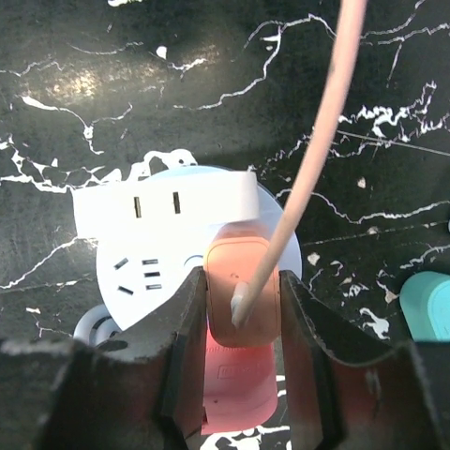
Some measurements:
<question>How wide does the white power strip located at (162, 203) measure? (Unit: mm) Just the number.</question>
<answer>17</answer>
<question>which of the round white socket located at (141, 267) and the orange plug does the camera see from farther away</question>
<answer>round white socket</answer>
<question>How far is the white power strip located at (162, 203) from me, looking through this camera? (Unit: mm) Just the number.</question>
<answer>114</answer>
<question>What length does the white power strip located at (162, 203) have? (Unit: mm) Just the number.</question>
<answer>59</answer>
